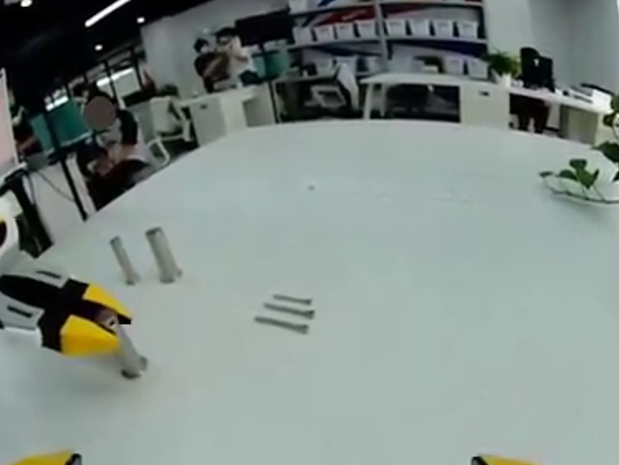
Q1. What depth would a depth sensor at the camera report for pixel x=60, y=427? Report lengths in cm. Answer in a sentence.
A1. From where the picture was taken, pixel x=60, y=427 is about 21 centimeters away.

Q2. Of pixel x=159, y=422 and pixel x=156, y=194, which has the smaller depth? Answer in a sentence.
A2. Depth-wise, of pixel x=159, y=422 and pixel x=156, y=194, the nearer is pixel x=159, y=422.

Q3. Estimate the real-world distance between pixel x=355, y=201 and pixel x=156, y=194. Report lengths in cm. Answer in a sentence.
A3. As the crow flies, pixel x=355, y=201 to pixel x=156, y=194 is 43 centimeters.

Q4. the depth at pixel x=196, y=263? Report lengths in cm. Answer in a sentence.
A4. Pixel x=196, y=263 is at a depth of 41 centimeters.

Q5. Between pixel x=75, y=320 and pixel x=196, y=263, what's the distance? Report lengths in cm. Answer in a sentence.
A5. Between pixel x=75, y=320 and pixel x=196, y=263, the distance is 20 centimeters.

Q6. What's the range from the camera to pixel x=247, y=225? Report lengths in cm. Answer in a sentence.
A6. As far as I can tell, pixel x=247, y=225 is 49 centimeters from the camera.

